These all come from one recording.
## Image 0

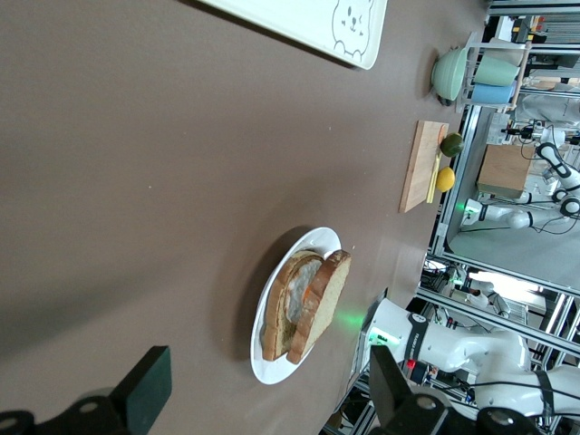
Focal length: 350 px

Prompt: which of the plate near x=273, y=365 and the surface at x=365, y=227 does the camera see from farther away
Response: the surface at x=365, y=227

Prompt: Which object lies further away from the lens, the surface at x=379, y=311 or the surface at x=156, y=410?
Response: the surface at x=379, y=311

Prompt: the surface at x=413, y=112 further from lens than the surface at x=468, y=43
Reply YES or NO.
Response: NO

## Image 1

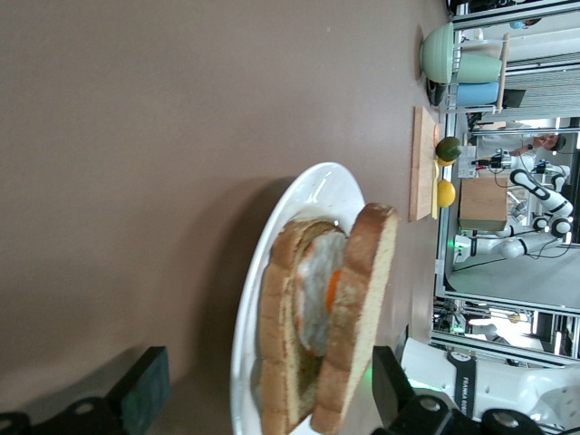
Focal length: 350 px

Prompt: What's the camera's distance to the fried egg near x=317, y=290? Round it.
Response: 9 inches

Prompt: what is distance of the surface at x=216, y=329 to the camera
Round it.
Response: 8 inches

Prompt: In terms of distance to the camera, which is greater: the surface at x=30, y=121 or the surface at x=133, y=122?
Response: the surface at x=133, y=122

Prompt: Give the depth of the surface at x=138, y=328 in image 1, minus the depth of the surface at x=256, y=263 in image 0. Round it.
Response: -10 inches

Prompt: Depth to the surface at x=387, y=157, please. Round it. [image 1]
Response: 21 inches

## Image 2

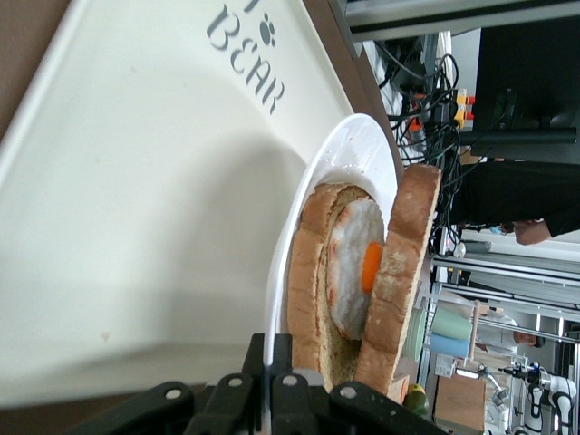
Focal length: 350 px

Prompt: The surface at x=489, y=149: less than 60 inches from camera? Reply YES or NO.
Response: YES

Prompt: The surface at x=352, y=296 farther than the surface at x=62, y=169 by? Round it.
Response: 3 inches

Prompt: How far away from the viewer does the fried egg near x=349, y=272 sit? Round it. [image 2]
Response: 8 inches

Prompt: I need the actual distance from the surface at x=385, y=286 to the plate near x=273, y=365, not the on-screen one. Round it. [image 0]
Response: 26 inches

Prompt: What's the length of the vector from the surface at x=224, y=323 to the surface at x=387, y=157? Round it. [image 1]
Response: 16 inches

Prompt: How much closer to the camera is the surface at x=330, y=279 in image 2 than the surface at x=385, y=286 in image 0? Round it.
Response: 34 inches

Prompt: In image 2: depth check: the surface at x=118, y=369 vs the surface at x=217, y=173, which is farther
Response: the surface at x=217, y=173

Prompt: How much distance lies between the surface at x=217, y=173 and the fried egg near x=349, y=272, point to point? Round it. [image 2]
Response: 4 inches

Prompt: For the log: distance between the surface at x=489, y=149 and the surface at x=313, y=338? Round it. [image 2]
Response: 37 inches

